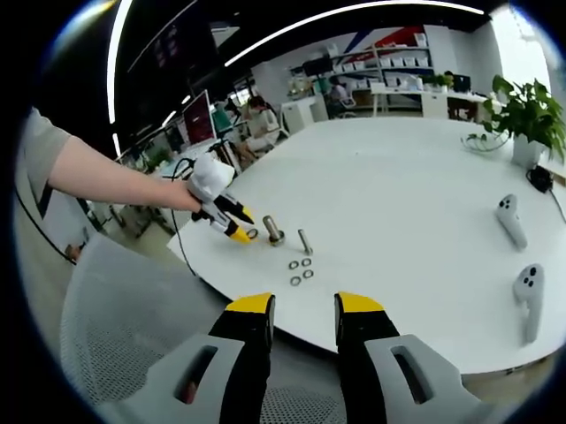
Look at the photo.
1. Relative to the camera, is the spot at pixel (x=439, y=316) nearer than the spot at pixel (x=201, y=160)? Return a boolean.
true
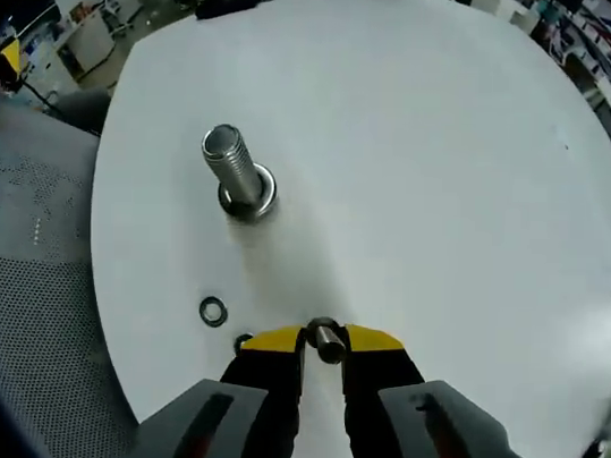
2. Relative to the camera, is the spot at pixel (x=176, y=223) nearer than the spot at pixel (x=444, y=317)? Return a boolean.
false
